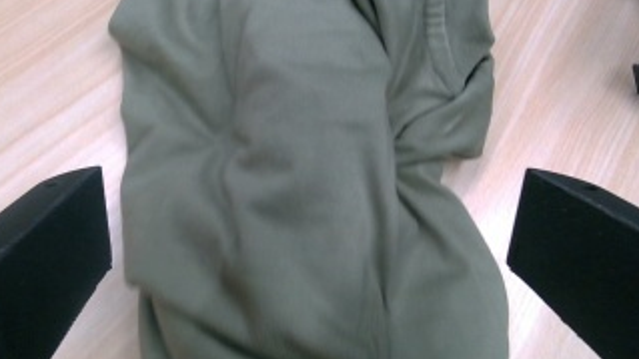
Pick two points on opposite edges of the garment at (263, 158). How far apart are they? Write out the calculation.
True span: about 15.8 cm
Opposite edges: (127, 165), (481, 148)
Span in pixels = sqrt((481 - 127)^2 + (165 - 148)^2) = 354 px
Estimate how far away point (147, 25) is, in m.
0.21
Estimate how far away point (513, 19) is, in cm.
26.8
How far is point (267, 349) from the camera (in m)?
0.12
